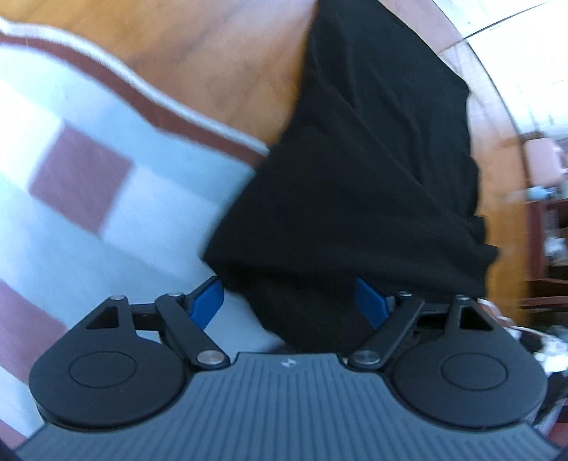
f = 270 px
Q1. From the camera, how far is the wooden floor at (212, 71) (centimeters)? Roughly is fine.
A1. Its depth is about 15 centimeters.

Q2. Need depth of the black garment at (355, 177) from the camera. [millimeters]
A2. About 179 millimeters from the camera.

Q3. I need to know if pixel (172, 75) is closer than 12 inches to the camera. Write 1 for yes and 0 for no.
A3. 1

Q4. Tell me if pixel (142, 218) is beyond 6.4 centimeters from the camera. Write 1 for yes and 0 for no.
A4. 1

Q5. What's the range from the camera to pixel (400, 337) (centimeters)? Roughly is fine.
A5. About 7 centimeters.

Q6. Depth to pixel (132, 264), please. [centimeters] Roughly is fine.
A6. Pixel (132, 264) sits about 12 centimeters away.

